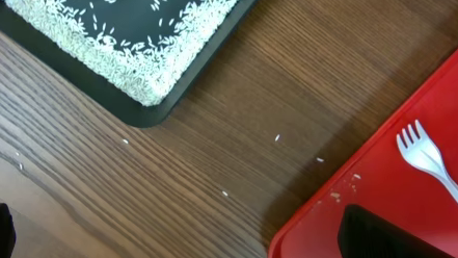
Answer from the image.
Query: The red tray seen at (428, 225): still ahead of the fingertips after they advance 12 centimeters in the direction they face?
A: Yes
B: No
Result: A: Yes
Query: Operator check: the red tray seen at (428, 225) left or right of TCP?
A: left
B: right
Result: B: right
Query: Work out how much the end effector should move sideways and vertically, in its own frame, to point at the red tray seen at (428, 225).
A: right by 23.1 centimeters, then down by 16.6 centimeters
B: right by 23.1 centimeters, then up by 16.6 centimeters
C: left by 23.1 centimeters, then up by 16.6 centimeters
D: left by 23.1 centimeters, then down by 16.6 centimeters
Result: A: right by 23.1 centimeters, then down by 16.6 centimeters
